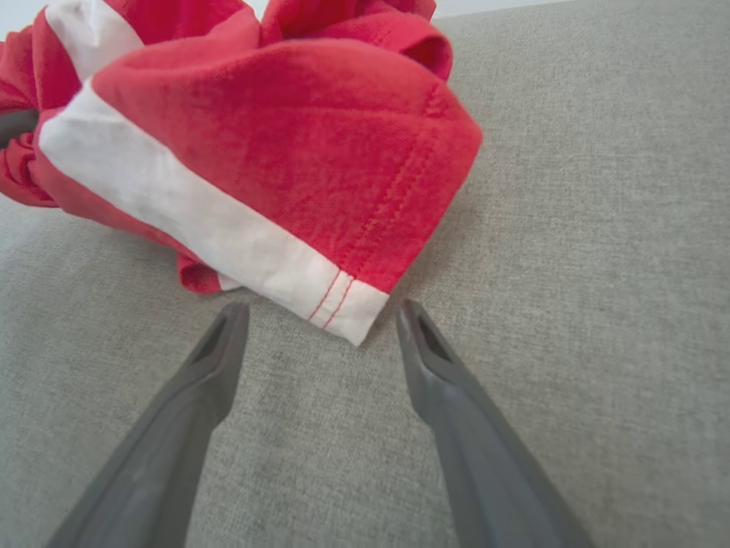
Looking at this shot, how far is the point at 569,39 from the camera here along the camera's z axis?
0.691 feet

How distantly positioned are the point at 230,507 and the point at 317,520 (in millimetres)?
25

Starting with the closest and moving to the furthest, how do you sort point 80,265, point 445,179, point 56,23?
point 445,179 < point 56,23 < point 80,265

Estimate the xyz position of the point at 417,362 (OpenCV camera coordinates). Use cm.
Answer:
(1.2, 2.1, 8.7)

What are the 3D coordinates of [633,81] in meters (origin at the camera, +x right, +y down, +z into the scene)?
(0.113, -0.081, 0.168)

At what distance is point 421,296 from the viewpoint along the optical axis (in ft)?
0.394

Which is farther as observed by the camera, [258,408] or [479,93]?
[479,93]

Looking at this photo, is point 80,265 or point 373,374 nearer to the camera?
point 373,374

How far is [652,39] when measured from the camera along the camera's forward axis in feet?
0.622

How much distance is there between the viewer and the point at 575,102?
16.6 cm

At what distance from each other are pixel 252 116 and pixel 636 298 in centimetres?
11.2

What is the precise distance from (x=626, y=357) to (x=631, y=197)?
5.8 centimetres

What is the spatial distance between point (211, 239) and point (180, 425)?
6.1cm

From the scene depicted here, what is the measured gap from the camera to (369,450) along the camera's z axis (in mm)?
94

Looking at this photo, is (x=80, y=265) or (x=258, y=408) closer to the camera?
(x=258, y=408)

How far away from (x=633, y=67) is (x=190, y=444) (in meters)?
0.224

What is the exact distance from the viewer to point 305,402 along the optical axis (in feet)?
0.353

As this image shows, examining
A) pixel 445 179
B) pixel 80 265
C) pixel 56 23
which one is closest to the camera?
pixel 445 179

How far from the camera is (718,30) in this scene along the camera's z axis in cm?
18.3

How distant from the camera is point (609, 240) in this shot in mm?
117

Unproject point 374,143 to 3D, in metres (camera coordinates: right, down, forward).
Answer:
(0.002, -0.034, 0.100)

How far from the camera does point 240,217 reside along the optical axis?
10.9 centimetres

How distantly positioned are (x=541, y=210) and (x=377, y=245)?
2.38 inches
